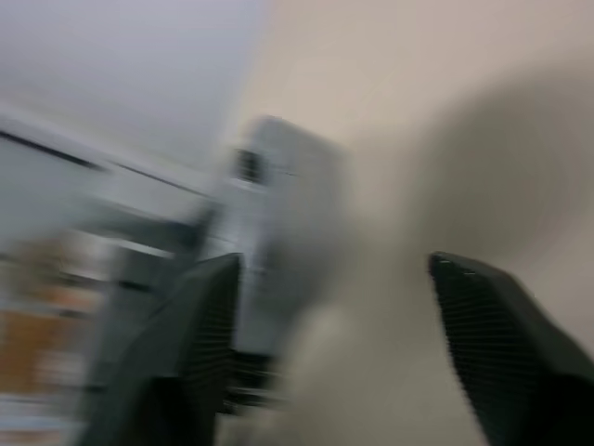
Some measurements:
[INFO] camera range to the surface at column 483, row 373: 8 centimeters.
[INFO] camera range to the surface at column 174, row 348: 6 centimeters.
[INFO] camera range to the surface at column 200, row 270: 9 centimeters.
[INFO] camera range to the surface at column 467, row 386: 8 centimeters.
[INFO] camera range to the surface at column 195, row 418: 7 centimeters.
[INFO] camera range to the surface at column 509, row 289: 7 centimeters.
